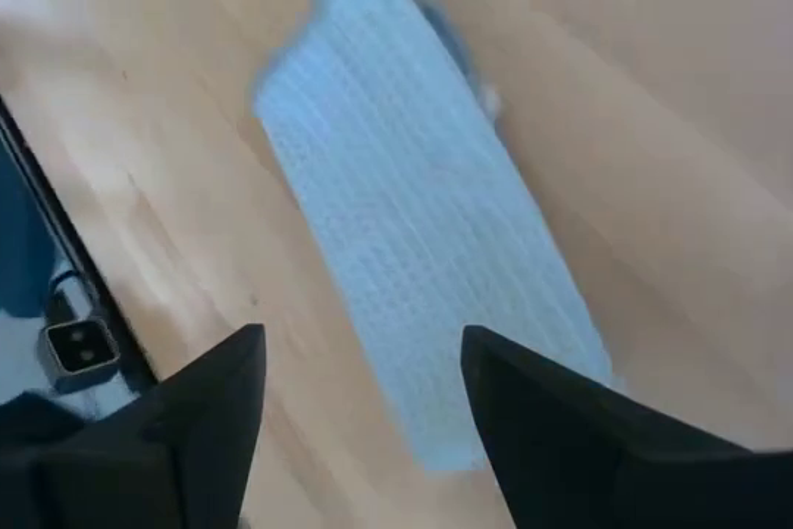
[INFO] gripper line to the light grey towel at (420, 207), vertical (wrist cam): 0.8 cm up
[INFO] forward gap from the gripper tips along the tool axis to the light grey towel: 9.8 cm
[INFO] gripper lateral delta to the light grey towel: 2.8 cm right
